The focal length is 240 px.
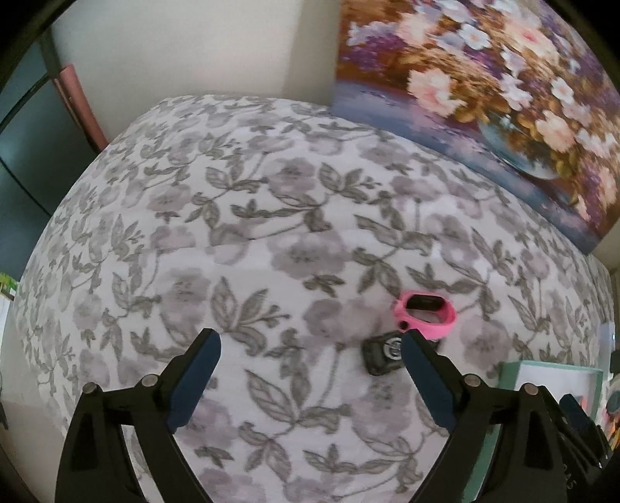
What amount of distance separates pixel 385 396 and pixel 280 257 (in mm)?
161

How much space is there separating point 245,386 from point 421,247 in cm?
21.7

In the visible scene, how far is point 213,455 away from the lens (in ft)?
0.493

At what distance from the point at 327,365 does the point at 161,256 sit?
211 mm

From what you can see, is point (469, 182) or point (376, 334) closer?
point (376, 334)

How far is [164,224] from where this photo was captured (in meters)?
0.252

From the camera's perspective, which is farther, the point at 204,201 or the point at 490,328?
the point at 204,201

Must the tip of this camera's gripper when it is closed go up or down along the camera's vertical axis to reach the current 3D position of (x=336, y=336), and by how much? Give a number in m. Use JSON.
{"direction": "down", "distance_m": 0.026}

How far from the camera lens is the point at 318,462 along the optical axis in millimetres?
151

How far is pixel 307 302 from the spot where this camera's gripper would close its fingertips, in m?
0.082

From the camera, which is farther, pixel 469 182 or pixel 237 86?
pixel 237 86

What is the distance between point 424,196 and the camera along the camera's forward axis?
261 mm

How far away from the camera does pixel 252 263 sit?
227 millimetres

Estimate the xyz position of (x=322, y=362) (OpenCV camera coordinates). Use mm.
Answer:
(11, 82, 190)

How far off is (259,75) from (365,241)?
434 mm

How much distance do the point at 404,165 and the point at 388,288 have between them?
0.599 ft

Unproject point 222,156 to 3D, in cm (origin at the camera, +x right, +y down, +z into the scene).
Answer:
(-12.5, -15.8, 30.1)

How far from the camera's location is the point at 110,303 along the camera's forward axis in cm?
20.9

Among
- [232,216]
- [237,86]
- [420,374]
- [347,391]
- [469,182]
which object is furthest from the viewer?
[237,86]

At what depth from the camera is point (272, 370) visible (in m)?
0.187

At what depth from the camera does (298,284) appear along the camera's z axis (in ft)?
0.719

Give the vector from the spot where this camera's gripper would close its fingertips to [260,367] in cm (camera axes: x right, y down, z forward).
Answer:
(-4.1, 5.3, 5.8)

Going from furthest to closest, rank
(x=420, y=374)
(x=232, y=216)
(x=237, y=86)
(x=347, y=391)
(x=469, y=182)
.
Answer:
(x=237, y=86) > (x=469, y=182) > (x=232, y=216) > (x=347, y=391) > (x=420, y=374)

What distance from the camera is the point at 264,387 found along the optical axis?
18.1 centimetres

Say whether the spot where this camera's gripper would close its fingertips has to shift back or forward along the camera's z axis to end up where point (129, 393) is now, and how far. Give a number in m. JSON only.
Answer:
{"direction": "back", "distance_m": 0.073}

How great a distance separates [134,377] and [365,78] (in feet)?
1.580

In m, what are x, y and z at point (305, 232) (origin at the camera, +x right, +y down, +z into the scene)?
(-0.004, -0.034, 0.241)
